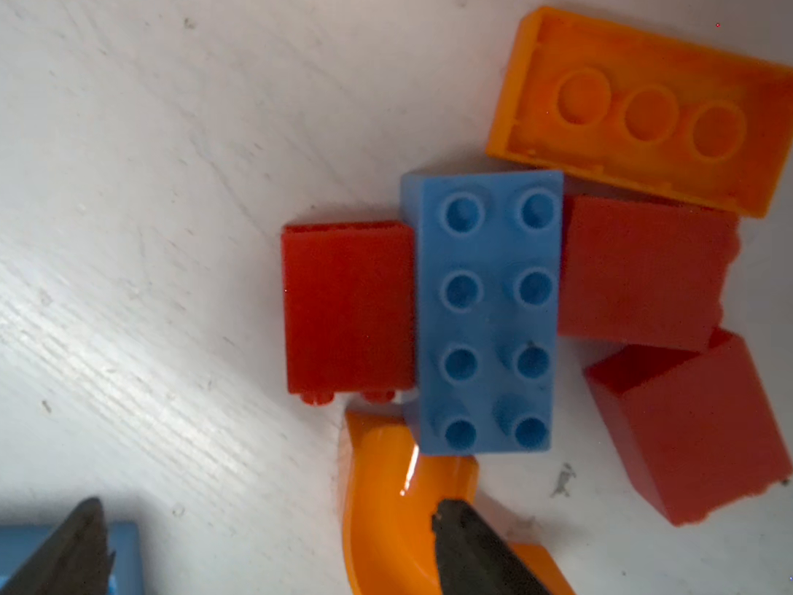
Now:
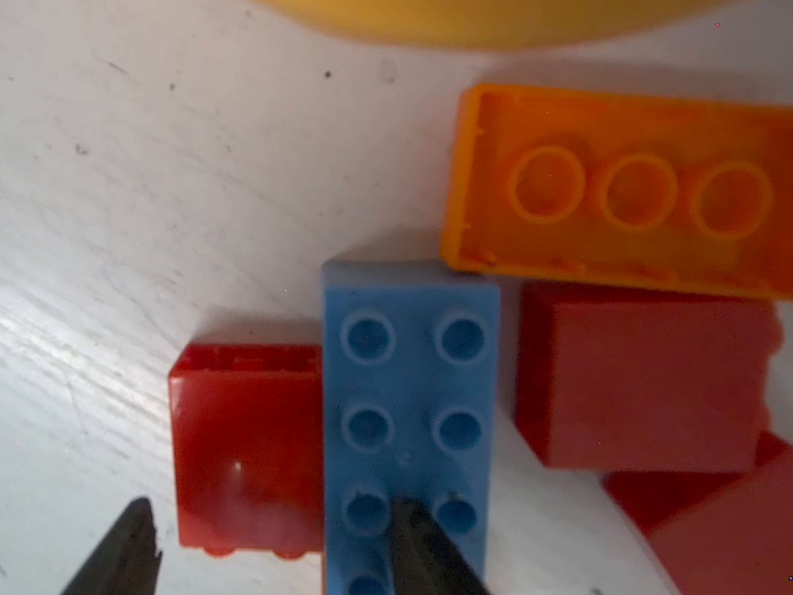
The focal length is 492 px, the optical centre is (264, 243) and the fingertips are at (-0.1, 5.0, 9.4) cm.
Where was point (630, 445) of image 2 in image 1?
[621, 322]
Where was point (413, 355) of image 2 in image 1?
[498, 227]
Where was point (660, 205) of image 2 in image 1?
[664, 128]
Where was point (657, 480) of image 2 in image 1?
[635, 351]
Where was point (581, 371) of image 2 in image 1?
[592, 254]
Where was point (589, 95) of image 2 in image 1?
[623, 28]
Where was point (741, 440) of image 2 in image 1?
[701, 326]
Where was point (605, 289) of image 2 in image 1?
[617, 189]
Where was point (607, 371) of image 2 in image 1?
[611, 257]
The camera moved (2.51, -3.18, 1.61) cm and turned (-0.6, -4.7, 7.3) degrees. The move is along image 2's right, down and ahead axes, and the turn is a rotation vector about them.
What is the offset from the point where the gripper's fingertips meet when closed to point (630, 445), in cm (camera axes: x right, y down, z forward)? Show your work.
Same point in image 1: (621, 322)
Lens distortion: small
Without the rotation = (621, 322) rotated by (0.6, 4.7, -7.3) degrees = (694, 270)
Disparity in y = 270 - 445 = -175 px
Pixels from centre = 270 - 243 = 27 px
Depth = (focal length × move down - pixels from centre × move ahead) / disparity = (492 × (-3.18) - 27 × 1.61) / (-175) = (-1564.56 - 43.47) / (-175) = -1608.03 / (-175) = 9.2 cm
Right of the camera ≈ 6.8 cm
Down from the camera ≈ 3.5 cm
From the fingertips = (right, down, depth) - fingertips = (6.8, 3.5, 9.2) - (-0.1, 5.0, 9.4) = (6.9, -1.5, -0.2) cm
Between the fingers? no
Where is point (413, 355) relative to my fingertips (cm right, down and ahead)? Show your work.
Same point in image 1: (498, 227)
Lens distortion: small
Without the rotation = (498, 227) rotated by (0.6, 4.7, -7.3) degrees = (545, 187)
Disparity in y = 187 - 355 = -168 px
Pixels from centre = 187 - 243 = -56 px
Depth = (focal length × move down - pixels from centre × move ahead) / disparity = (492 × (-3.18) - (-56) × 1.61) / (-168) = (-1564.56 - (-90.16)) / (-168) = -1474.4 / (-168) = 8.8 cm
Right of the camera = (x - centre x) × depth / focal length = (413 - 264) × 8.8 / 492 = 2.7 cm
Down from the camera = (y - centre y) × depth / focal length = (355 - 243) × 8.8 / 492 = 2.0 cm
From the fingertips = (right, down, depth) - fingertips = (2.7, 2.0, 8.8) - (-0.1, 5.0, 9.4) = (2.8, -3.0, -0.6) cm
Between the fingers? no
